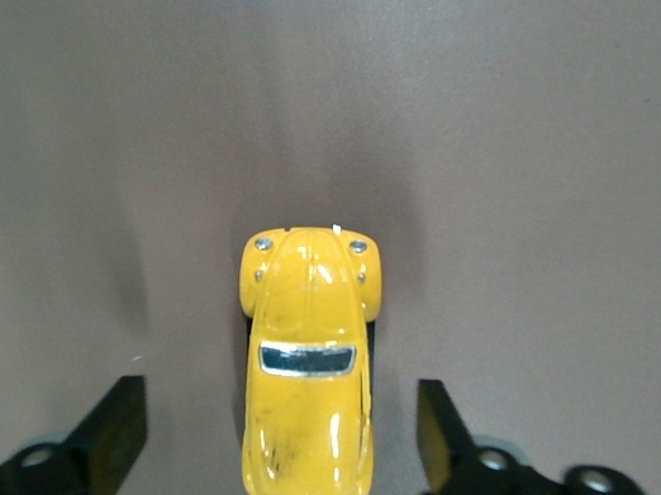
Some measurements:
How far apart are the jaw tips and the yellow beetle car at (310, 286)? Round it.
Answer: Looks like 4 cm.
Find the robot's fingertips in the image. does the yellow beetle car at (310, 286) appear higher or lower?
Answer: The yellow beetle car at (310, 286) is higher in the image.
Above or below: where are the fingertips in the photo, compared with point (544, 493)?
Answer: The fingertips appear above point (544, 493) in the photo.
